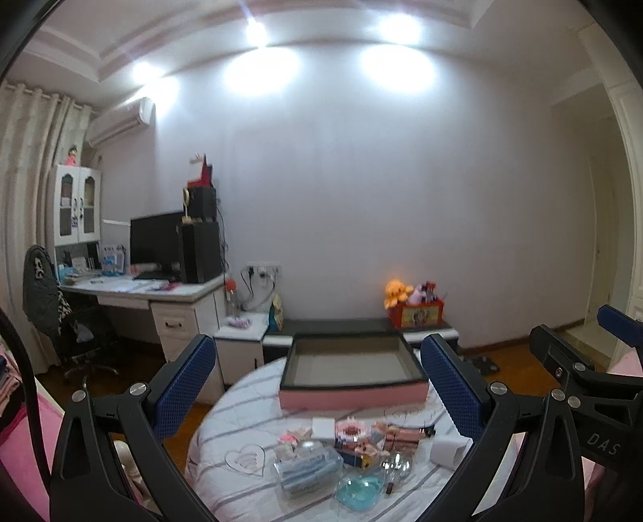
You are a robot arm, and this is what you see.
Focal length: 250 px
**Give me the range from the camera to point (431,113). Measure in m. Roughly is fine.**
1.4

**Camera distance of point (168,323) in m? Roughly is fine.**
1.1

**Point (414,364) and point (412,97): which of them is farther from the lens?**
point (412,97)

